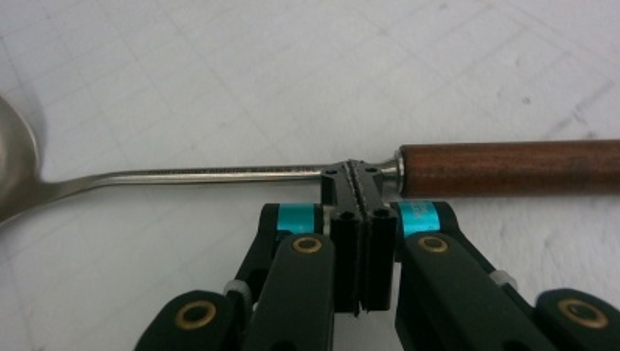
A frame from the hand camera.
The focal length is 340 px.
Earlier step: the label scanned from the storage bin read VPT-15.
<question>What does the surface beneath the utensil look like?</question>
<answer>whitish with faint lines</answer>
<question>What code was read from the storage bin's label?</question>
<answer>VPT-15</answer>
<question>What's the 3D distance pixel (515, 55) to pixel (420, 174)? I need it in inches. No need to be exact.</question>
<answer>3</answer>
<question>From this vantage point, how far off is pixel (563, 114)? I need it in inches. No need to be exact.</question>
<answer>5</answer>
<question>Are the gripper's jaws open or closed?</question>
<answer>closed</answer>
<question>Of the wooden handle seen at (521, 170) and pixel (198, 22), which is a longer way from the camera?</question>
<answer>pixel (198, 22)</answer>
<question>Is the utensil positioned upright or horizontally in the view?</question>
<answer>horizontally</answer>
